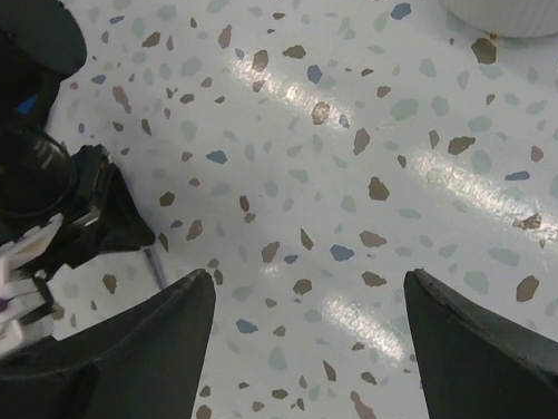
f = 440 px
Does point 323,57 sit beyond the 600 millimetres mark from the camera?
No.
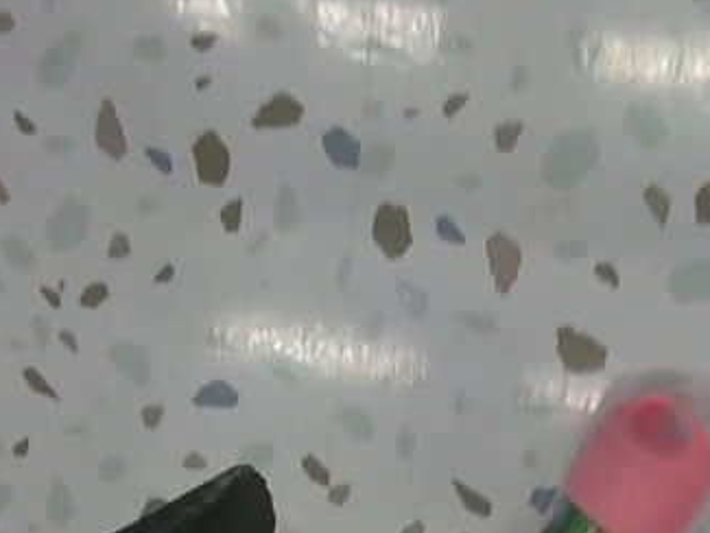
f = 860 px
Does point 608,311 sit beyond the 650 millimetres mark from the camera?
No.
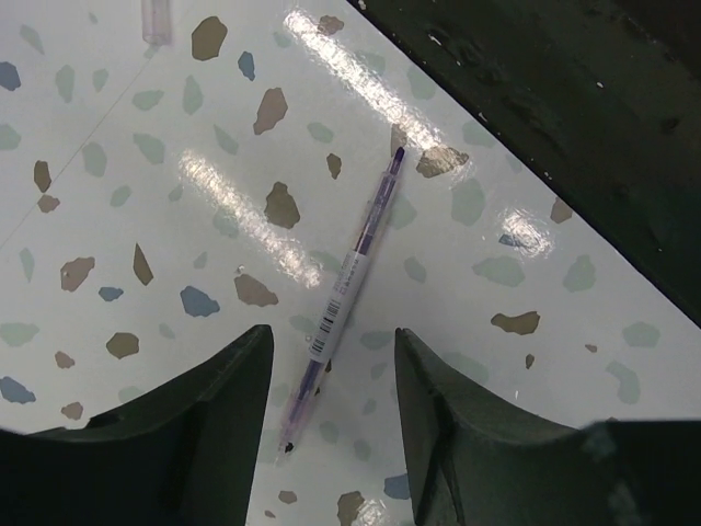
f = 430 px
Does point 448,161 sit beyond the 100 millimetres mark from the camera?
Yes.
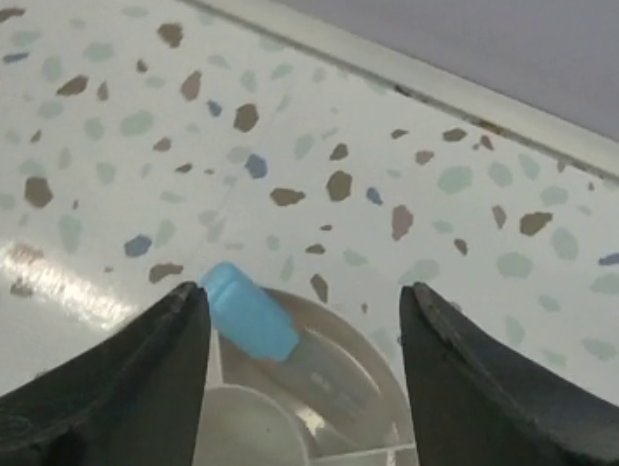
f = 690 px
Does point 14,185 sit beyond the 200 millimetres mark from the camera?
Yes.
